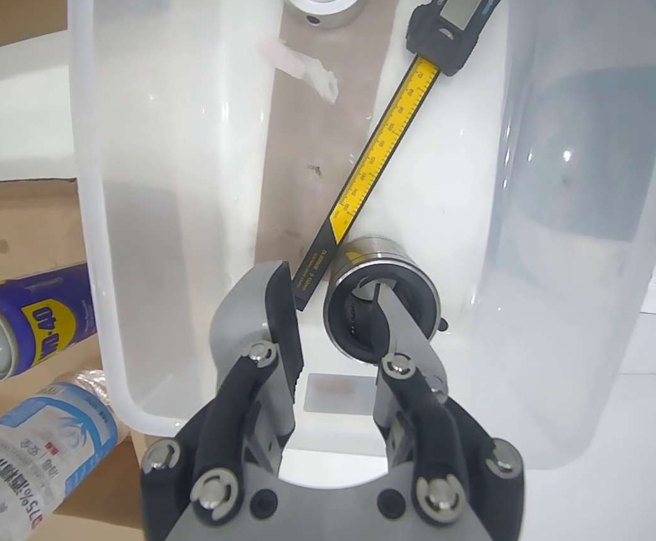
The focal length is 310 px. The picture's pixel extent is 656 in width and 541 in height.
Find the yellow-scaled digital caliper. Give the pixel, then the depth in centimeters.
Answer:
(383, 138), 17.4 centimeters

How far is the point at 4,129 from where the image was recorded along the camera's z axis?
0.644ft

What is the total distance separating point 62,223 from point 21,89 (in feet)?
0.298

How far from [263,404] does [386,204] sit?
0.143 metres

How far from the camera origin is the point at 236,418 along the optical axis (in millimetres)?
76

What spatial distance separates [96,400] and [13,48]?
24.2 centimetres

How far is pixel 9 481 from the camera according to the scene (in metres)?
0.135

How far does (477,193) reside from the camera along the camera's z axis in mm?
186

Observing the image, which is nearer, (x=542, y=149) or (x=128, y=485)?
(x=542, y=149)

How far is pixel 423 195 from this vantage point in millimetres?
188

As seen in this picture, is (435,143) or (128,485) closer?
(435,143)

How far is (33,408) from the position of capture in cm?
17.3

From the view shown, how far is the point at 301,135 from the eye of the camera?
185 mm

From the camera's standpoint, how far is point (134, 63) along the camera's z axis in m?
0.184

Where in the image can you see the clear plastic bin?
(85,195)

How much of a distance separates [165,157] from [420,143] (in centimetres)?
15.8

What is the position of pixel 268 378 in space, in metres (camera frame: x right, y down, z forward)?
(-0.017, 0.032, 0.088)

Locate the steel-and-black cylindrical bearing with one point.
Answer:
(416, 276)

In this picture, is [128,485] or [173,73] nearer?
[173,73]

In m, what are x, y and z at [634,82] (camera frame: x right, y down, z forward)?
(0.110, -0.068, 0.102)
